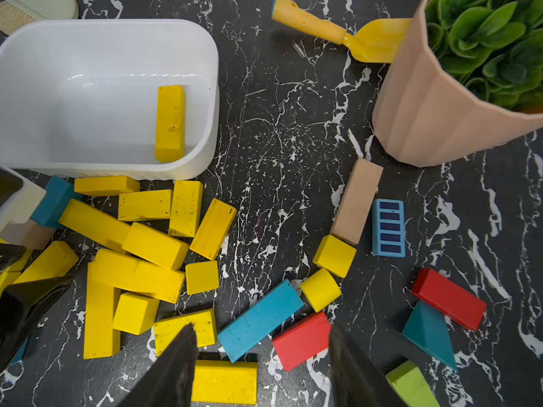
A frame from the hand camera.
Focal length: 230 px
Question: If you guide a person sharing the camera's view toward the yellow building blocks by clock directions, with 12 straight ahead, is it closer to 3 o'clock or 9 o'clock?
Answer: 9 o'clock

Question: If a printed copy of the photo were rotated by 180 degrees twice, where would the white tub at (105, 170) be, left or right?
Answer: left

Question: In photo terms, if a rope tied to the plant pot at (440, 116) is pulled rightwards, does the plant pot at (440, 116) move toward the centre or away from the centre?
Answer: away from the centre

Question: Suppose the image is rotated 180 degrees. Which of the red block at (300, 340) or the lone bar at (169, 124) would end up nearer the bottom edge?
Answer: the lone bar

Question: In the camera's view, which direction should the gripper travel to get farther from the yellow building blocks, right or left?
Answer: right

